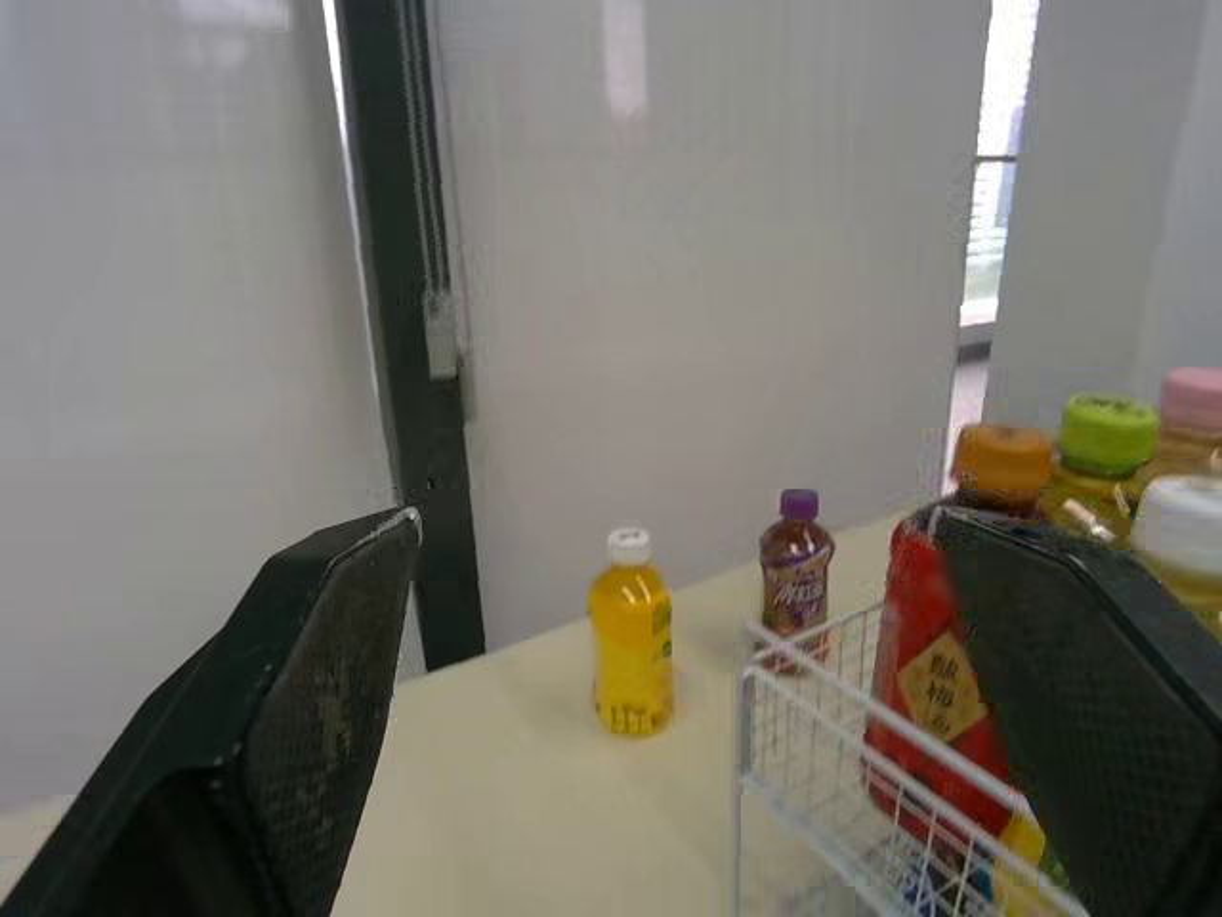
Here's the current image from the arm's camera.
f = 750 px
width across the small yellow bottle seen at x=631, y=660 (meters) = 0.05
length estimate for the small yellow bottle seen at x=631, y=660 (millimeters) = 154
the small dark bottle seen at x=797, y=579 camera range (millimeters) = 580
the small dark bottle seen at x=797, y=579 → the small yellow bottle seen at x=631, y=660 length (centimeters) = 15
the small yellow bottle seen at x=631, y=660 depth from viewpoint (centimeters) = 52
